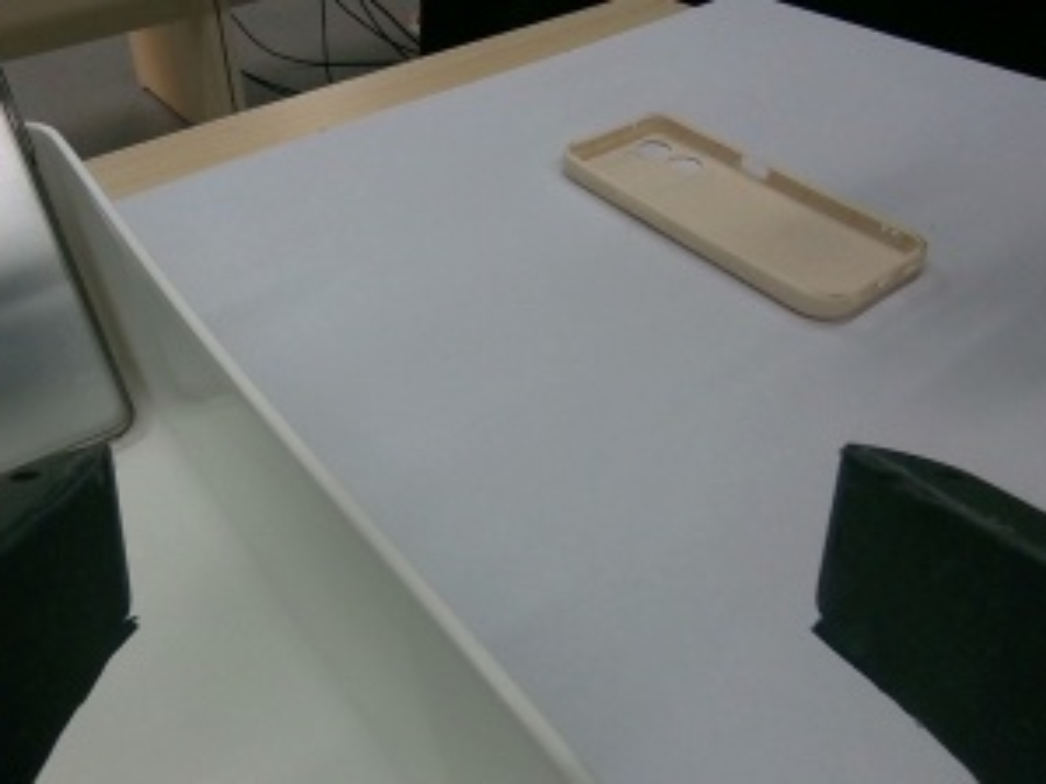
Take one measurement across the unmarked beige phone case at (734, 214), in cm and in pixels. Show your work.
Actual span ≈ 17.2 cm
Endpoints: (583, 142), (892, 289)
Span in the image = √((892 − 583)² + (289 − 142)²) = 342 px
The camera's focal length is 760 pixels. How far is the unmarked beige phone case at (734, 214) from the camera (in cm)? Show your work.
Distance = focal length × actual span / span in the image = 760 × 17.2 / 342 = 38.2 cm
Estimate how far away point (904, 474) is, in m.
0.081
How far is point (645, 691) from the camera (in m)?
0.206
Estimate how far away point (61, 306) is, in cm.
25.4
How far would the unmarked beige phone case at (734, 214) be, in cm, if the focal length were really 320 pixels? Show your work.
Distance = focal length × actual span / span in the image = 320 × 17.2 / 342 = 16.1 cm
